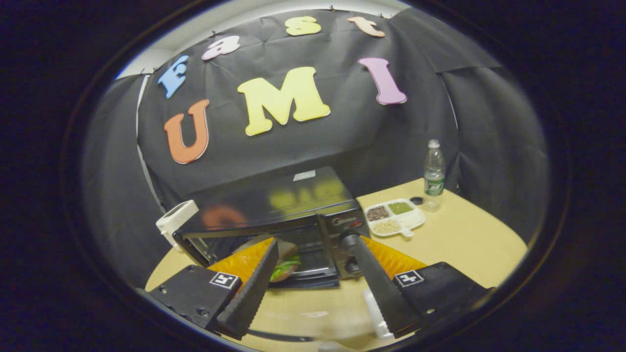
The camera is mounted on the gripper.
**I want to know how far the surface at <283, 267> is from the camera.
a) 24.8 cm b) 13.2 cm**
a

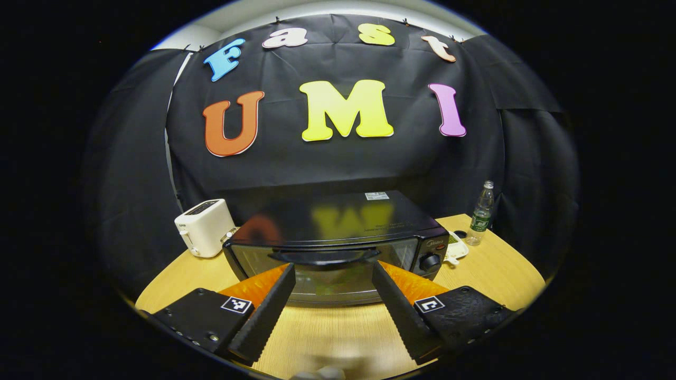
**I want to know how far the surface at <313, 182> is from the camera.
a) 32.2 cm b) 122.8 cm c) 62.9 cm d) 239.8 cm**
c

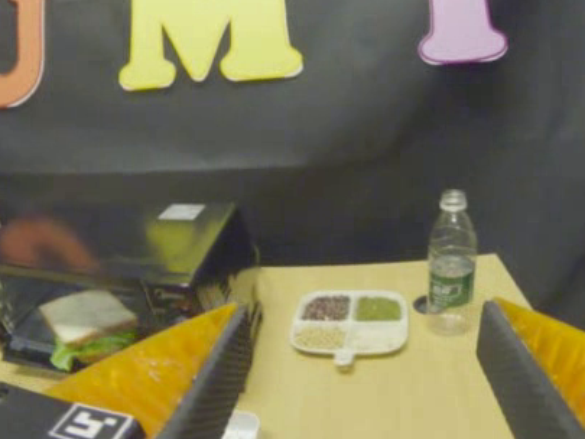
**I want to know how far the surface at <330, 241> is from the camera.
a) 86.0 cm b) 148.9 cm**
a

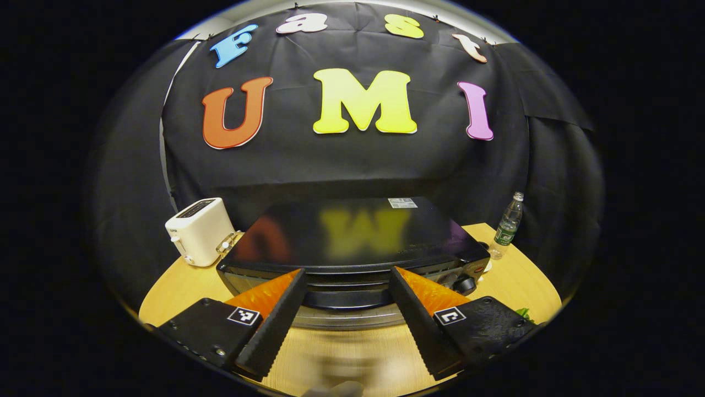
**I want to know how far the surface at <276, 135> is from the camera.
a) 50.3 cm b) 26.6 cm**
a

